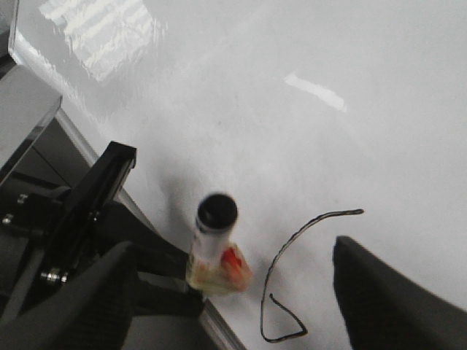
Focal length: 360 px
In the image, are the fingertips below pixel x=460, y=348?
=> No.
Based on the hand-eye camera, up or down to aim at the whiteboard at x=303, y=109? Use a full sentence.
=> From the wrist cam's viewpoint, getting the tool on the whiteboard means going up.
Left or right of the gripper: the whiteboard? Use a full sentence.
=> In the photo, the whiteboard is found to the right of the gripper.
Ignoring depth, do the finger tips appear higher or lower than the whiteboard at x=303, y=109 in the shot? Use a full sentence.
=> The finger tips are lower in the shot.
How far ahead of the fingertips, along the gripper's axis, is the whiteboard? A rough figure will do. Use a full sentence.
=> The along-axis distance from the fingertips to the whiteboard works out to 12 centimeters.
